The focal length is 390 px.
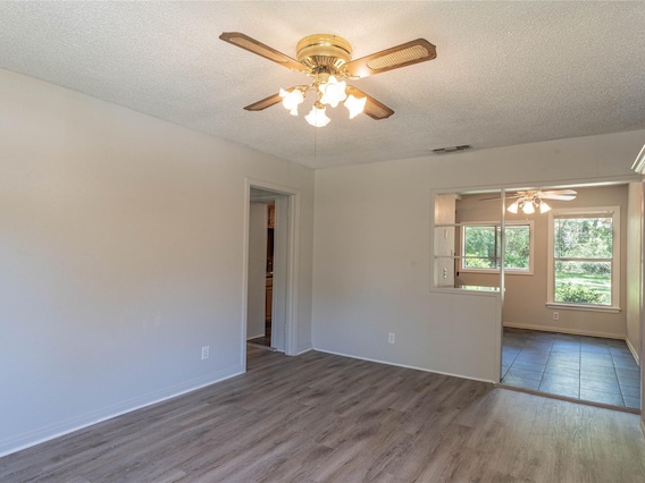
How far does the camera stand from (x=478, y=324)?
407 centimetres

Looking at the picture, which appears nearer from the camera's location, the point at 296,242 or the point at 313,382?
the point at 313,382

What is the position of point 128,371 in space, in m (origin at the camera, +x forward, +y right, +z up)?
(3.19, -1.56, -1.05)

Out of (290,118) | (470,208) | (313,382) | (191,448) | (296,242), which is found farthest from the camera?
(470,208)

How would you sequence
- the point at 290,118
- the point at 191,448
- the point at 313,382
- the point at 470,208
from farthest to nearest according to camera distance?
the point at 470,208
the point at 313,382
the point at 290,118
the point at 191,448

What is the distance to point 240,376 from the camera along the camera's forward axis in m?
4.09

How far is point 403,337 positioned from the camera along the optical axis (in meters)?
4.54

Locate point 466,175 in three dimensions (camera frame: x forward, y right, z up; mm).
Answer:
(4225, 1573, 725)

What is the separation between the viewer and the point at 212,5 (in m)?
1.80

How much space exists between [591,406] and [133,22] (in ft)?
14.6

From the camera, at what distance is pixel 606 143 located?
3.50 m

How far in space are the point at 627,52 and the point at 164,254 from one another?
3511 mm

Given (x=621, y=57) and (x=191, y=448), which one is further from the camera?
(x=191, y=448)

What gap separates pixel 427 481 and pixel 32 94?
3524mm

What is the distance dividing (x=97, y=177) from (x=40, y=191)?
39 centimetres

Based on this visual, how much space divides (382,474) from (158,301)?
2237 millimetres

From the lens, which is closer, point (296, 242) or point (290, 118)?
point (290, 118)

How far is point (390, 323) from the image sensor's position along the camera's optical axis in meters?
4.65

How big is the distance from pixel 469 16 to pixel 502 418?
9.68 feet

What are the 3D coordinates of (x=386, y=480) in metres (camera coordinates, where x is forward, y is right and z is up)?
(2.30, 0.38, -1.42)

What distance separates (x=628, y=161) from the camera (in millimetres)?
3418

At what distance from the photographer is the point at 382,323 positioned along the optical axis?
471 cm

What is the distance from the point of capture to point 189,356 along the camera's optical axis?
3665mm
